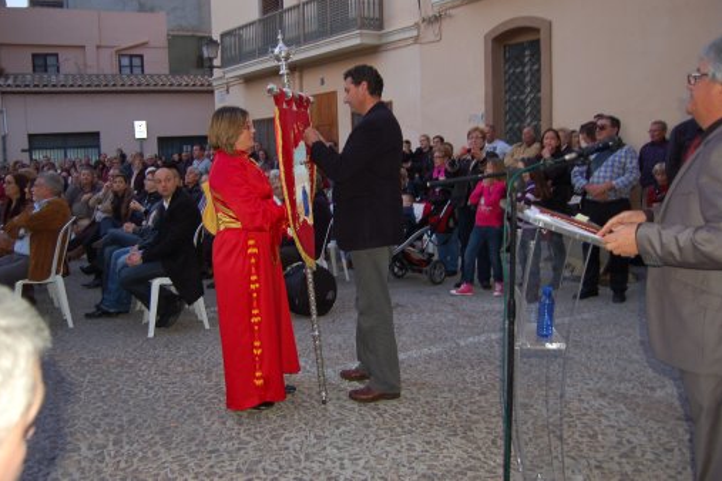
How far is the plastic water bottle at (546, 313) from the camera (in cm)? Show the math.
Opposite edges: (547, 285), (544, 340)
True size parallel to the image plane ~ 21.8 cm
Apparent size = sqrt((547 - 544)**2 + (340 - 285)**2) = 55 px
Focal length ~ 710 px
Depth = focal length * true size / apparent size = 710 * 21.8 / 55 = 281.4 cm
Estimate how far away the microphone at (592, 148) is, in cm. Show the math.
Opposite edges: (562, 157), (622, 141)
True size parallel to the image plane ~ 22.0 cm
Apparent size = sqrt((622 - 562)**2 + (157 - 141)**2) = 62 px
Depth = focal length * true size / apparent size = 710 * 22.0 / 62 = 251.9 cm
